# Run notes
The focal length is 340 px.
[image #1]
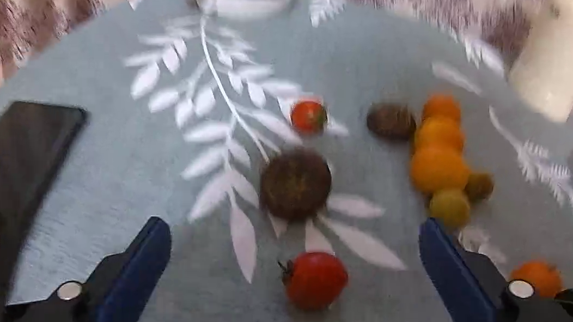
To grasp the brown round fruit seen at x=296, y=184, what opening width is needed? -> It measures about 4.1 cm.
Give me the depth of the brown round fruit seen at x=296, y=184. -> 18.4 cm, roughly.
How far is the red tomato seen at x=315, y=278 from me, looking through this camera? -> 13.9 cm or so.
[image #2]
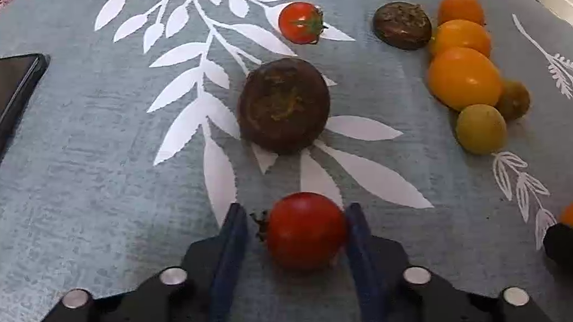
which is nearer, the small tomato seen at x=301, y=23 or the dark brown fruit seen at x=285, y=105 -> The nearer one is the dark brown fruit.
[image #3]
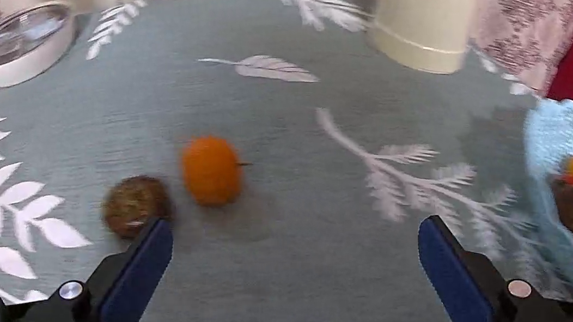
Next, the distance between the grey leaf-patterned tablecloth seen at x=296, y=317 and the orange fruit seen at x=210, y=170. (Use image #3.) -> Somewhere around 9.0 cm.
